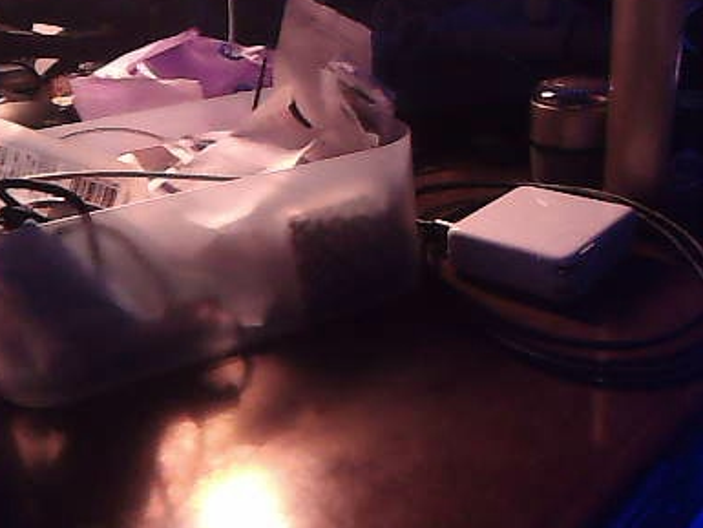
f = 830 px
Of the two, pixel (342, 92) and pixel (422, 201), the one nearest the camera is pixel (342, 92).
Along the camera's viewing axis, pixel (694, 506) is 0.337 meters out.
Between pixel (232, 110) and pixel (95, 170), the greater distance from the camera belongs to pixel (232, 110).
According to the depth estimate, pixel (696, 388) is 0.345 meters from the camera.
